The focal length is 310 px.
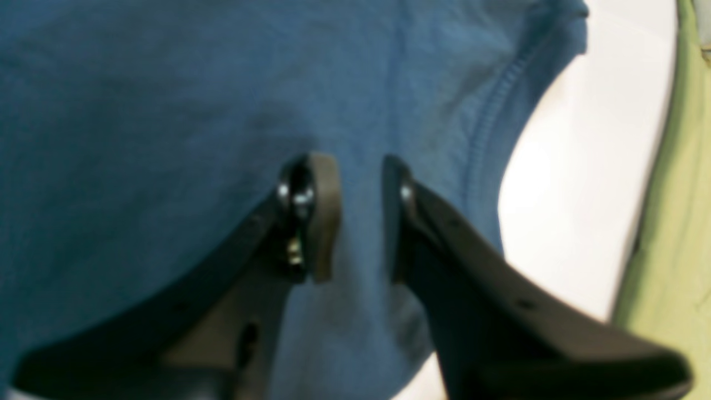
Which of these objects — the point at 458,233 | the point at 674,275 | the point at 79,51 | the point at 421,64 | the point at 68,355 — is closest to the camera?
the point at 68,355

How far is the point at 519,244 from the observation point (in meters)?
0.19

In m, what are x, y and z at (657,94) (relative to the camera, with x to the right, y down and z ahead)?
(0.241, -0.085, 0.240)

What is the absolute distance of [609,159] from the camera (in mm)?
219

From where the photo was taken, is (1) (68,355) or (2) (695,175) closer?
(1) (68,355)

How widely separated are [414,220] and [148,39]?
0.12 metres

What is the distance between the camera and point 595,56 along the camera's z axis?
213mm

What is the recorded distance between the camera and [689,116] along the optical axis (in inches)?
9.63

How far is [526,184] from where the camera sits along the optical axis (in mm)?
190

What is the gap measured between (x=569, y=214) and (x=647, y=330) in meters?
0.12

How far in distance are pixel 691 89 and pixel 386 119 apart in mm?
284

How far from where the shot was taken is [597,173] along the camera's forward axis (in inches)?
8.43

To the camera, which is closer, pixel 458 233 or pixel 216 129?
pixel 458 233

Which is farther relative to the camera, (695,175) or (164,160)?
(695,175)

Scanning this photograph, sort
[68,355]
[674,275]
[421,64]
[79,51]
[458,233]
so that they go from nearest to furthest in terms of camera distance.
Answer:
1. [68,355]
2. [458,233]
3. [79,51]
4. [421,64]
5. [674,275]

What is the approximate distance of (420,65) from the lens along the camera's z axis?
16.9 cm

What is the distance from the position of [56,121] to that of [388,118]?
0.13 metres

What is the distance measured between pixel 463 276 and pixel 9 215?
0.15m

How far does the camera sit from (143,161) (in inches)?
4.75

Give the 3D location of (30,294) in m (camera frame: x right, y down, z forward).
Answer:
(-0.114, 0.033, 0.104)

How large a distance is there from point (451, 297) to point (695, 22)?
1.206 feet

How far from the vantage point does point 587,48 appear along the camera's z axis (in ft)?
0.69

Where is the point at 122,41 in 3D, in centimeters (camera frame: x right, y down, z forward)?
(-9.0, -6.1, 11.5)
